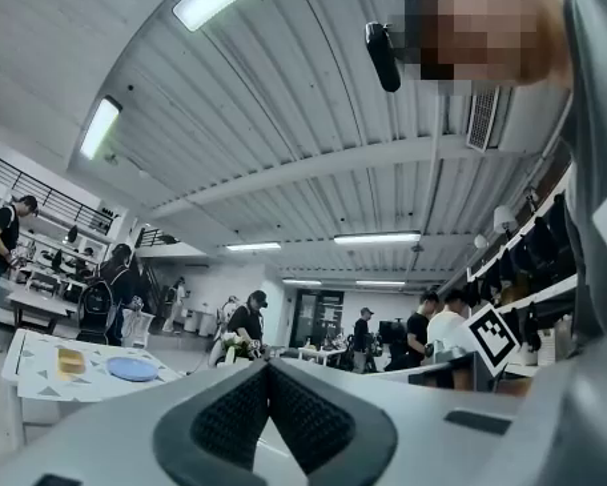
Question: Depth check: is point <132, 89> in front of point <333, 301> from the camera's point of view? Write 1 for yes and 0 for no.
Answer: 1

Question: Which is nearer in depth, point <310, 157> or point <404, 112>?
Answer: point <404, 112>

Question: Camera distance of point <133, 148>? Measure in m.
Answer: 1.92 metres

